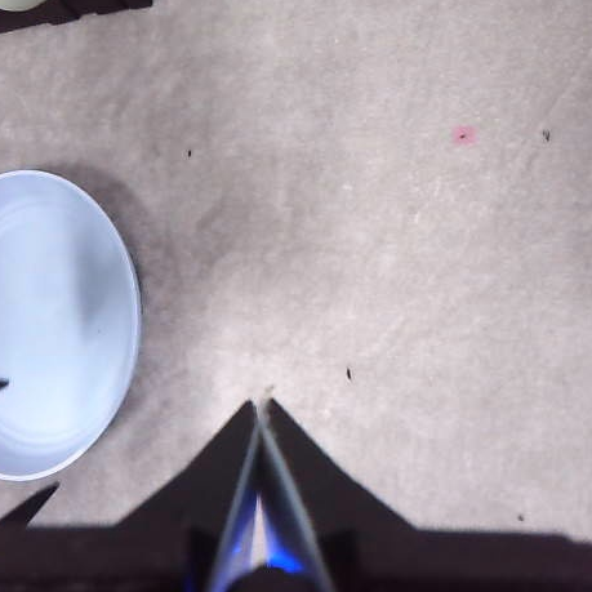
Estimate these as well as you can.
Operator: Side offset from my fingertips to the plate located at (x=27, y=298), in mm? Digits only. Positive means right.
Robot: -165
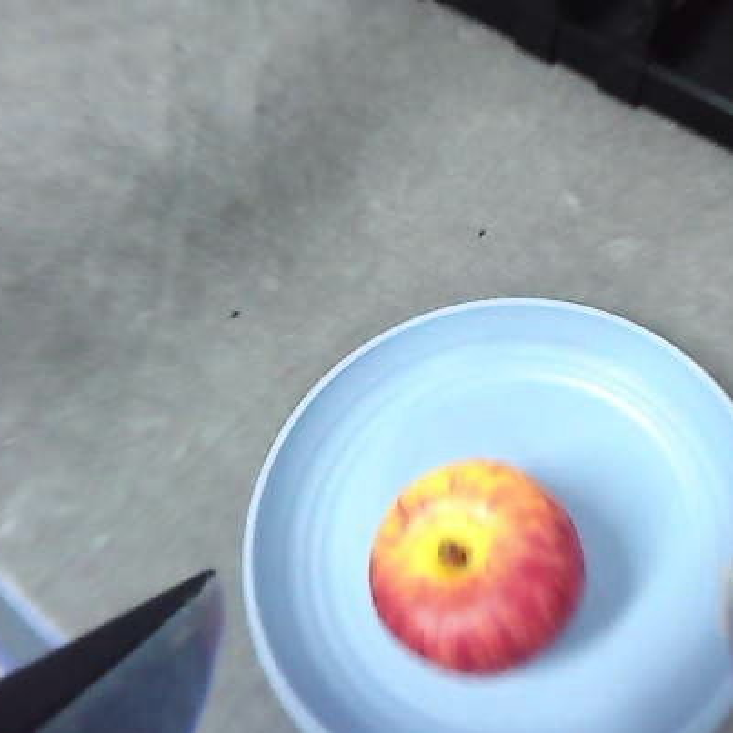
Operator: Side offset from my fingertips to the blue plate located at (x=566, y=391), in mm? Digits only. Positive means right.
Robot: 37
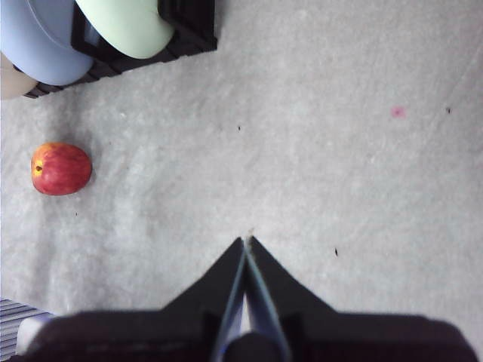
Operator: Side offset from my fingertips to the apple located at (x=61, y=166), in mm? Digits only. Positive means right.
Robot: -244
